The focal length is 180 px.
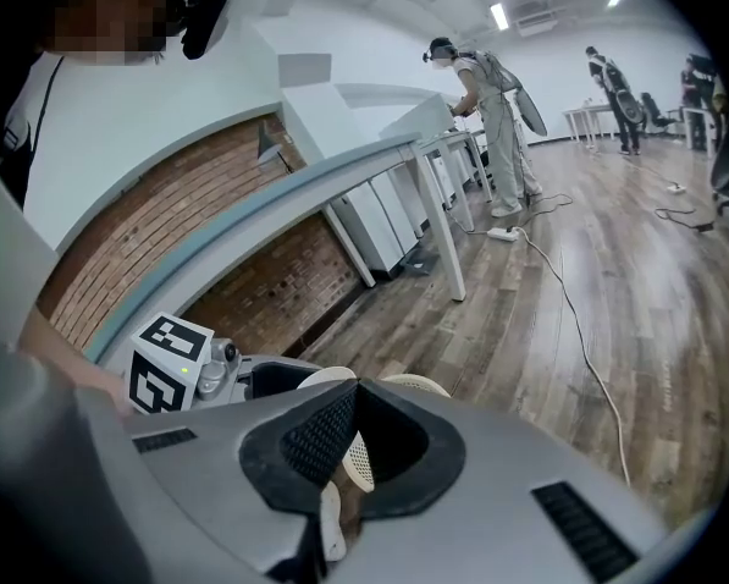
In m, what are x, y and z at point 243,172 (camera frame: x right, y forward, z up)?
(-0.707, 0.836, 0.700)

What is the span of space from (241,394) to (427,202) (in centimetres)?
75.0

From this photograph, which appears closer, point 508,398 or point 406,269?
point 508,398

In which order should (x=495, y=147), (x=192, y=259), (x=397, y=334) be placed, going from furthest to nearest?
(x=495, y=147), (x=397, y=334), (x=192, y=259)

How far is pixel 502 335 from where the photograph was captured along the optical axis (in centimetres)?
62.2

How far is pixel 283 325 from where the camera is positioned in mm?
1104

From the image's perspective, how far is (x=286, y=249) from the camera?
3.490ft

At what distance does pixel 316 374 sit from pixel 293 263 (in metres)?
1.033

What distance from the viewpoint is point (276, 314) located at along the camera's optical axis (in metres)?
1.068

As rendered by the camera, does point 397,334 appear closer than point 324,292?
Yes

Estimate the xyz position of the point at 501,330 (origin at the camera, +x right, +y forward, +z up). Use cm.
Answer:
(55.5, 64.0, -15.7)

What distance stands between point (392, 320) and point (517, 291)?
2.153 feet

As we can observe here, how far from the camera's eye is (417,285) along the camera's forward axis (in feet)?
3.821

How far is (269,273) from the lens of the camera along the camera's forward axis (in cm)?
101.8

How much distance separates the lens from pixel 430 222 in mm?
693

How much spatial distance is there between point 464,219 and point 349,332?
1253mm

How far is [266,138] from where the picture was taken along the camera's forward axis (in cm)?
65.4

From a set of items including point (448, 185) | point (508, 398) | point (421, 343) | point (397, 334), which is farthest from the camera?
point (448, 185)

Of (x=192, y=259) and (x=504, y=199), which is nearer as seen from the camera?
(x=192, y=259)

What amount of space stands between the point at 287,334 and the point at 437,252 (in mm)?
1228

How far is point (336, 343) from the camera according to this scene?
43.18 inches

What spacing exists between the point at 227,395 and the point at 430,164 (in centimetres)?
243.8

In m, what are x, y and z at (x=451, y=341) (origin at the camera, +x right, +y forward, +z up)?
(0.373, 0.734, -0.213)
